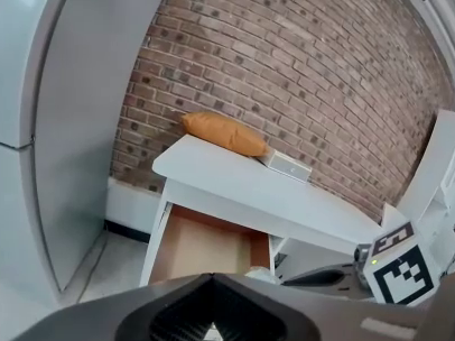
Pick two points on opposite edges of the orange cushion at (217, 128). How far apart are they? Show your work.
True size: about 36.9 cm
Opposite edges: (183, 115), (267, 149)
Size in the image = sqrt((267 - 183)^2 + (149 - 115)^2) = 91 px
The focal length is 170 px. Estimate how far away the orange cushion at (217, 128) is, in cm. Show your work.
Distance from the camera = focal length * true size / size in the image = 170 * 36.9 / 91 = 68.9 cm
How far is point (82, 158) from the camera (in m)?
0.51
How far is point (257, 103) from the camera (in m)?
0.77
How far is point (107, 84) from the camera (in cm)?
47.9
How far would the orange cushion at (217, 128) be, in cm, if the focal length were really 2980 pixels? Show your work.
Distance from the camera = focal length * true size / size in the image = 2980 * 36.9 / 91 = 1208.4 cm
